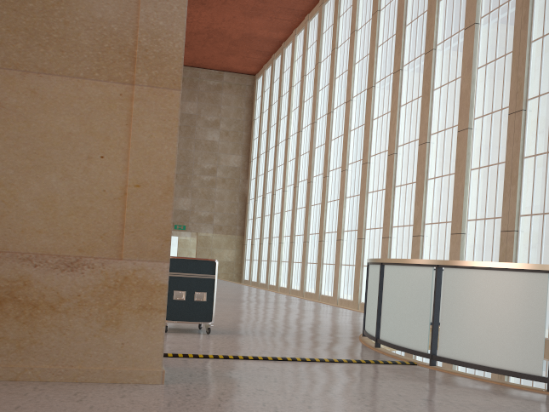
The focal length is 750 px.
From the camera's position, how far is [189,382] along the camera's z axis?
30.1 feet

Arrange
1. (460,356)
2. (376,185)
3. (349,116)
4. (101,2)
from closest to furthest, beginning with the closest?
(101,2), (460,356), (376,185), (349,116)

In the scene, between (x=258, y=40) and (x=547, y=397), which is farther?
(x=258, y=40)

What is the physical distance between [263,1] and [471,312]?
38220 millimetres

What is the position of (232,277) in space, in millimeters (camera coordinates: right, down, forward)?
(-3510, 6092, 63613)

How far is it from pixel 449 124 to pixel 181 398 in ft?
67.6

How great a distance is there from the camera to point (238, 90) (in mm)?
64714

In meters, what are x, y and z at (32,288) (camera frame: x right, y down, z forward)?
(-2.76, 0.95, 8.71)

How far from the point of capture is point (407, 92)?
101 feet

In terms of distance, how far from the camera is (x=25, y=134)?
883 cm

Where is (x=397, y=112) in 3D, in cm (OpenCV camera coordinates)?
(514, -386, 3147)

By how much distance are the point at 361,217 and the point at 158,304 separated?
26.3 metres

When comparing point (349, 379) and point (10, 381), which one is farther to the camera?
point (349, 379)

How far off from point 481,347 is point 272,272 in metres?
41.8

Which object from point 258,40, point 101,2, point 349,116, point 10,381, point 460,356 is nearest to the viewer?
point 10,381

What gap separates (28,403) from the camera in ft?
24.3

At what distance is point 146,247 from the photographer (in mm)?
9017

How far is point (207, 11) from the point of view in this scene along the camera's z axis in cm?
4952

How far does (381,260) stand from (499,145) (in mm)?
10253

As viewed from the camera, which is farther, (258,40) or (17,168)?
(258,40)

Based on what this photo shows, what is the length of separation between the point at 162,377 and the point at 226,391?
808mm

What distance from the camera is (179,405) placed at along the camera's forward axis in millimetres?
7692

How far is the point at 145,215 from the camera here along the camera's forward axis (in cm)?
904
